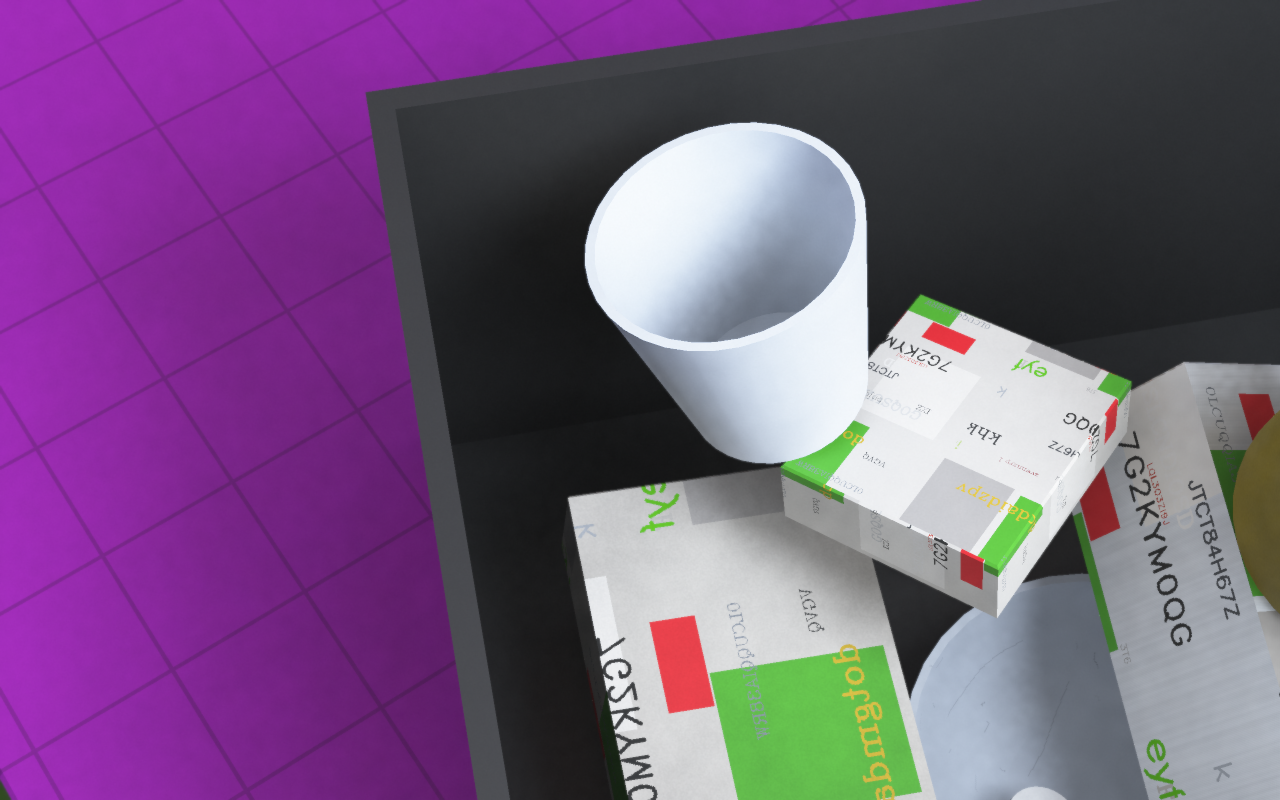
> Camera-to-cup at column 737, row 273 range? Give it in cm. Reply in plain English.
The distance from the camera to the cup at column 737, row 273 is 67.2 centimetres.
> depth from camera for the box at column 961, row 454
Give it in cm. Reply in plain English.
From where the picture was taken, the box at column 961, row 454 is about 65.0 centimetres away.
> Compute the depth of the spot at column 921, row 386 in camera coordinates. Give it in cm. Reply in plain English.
The distance between the camera and the spot at column 921, row 386 comes out to 67.0 centimetres.
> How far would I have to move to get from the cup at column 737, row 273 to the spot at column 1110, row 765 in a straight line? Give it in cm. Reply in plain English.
In the real scene, the cup at column 737, row 273 and the spot at column 1110, row 765 are separated by 23.8 centimetres, point to point.
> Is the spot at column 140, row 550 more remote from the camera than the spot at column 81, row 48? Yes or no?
No.
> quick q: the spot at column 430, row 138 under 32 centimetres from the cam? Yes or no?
No.
